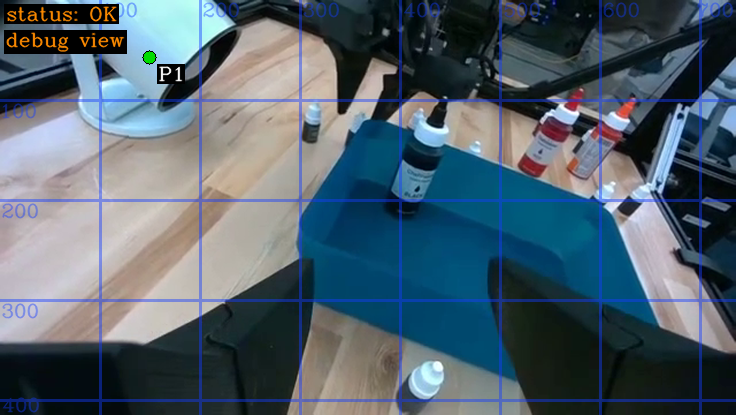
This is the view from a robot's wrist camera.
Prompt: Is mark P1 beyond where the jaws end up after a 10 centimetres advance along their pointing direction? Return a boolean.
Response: True

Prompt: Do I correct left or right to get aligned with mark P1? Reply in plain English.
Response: Left, I think.

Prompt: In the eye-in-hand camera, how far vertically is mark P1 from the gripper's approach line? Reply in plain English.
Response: Jog 7.0 centimetres up.

